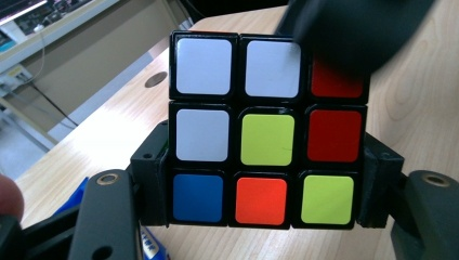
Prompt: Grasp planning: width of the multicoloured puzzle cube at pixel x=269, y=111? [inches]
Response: 2.5 in

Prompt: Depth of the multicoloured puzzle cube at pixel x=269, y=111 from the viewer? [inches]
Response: 3.0 in

